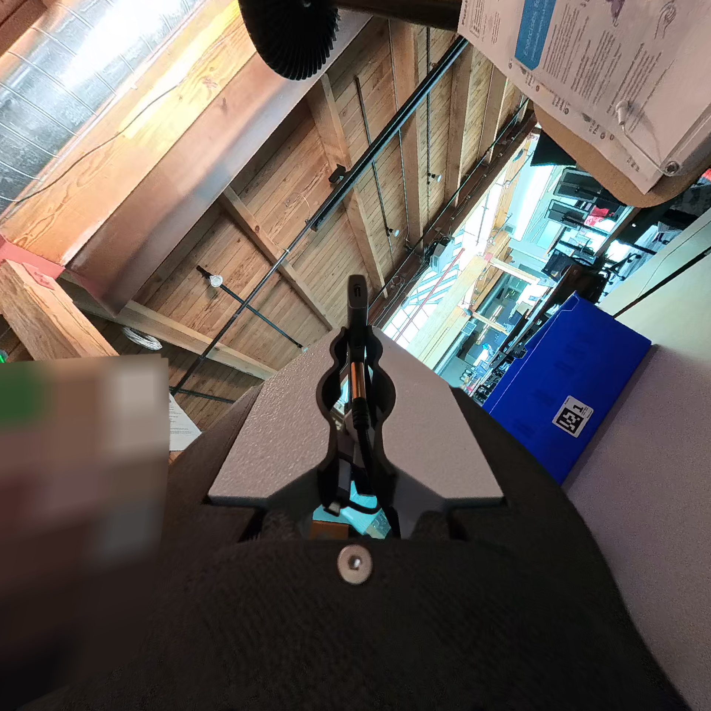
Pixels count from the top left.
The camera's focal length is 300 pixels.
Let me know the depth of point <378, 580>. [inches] 1.9 inches
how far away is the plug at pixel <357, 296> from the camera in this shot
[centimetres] 13.0 centimetres
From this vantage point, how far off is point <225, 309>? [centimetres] 342.1 centimetres
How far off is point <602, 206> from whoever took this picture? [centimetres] 330.7 centimetres
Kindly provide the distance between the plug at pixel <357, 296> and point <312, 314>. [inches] 188.9 inches
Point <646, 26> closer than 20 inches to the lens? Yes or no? yes
